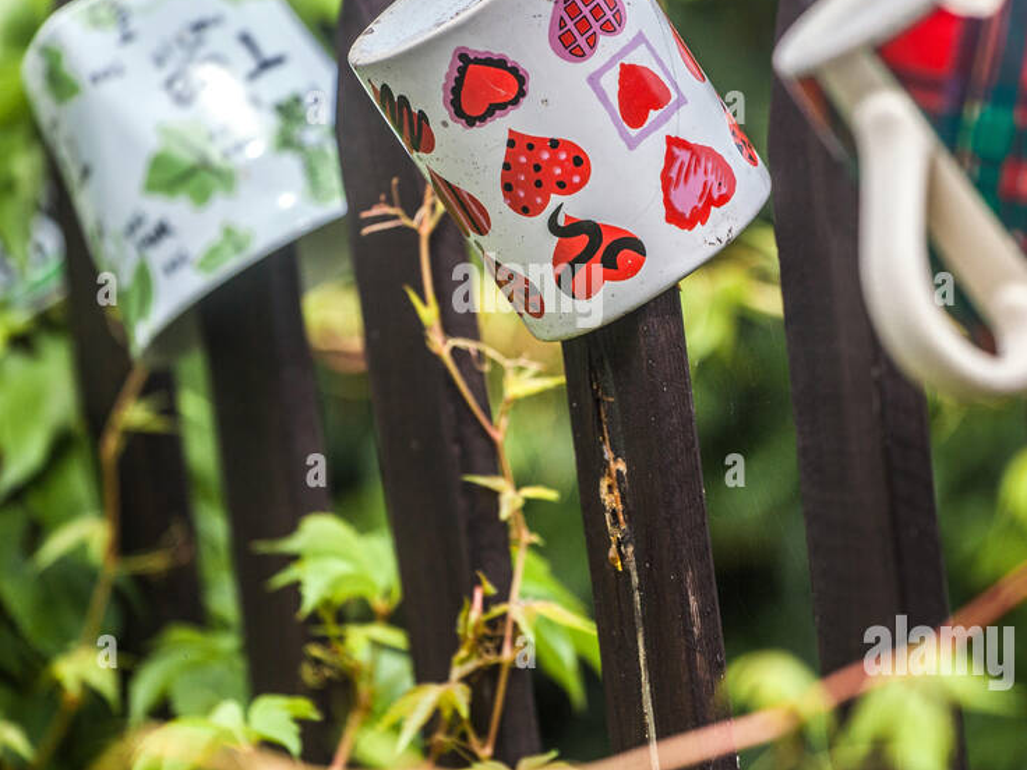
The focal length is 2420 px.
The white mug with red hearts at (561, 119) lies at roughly 50cm from the camera.
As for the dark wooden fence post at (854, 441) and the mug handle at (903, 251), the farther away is the dark wooden fence post.
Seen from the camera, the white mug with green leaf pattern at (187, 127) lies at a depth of 63cm.
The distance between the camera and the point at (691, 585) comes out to 55cm.
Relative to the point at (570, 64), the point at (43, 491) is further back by 25cm.
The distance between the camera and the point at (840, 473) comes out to 56cm.
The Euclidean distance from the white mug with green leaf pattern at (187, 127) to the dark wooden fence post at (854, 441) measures 20cm.
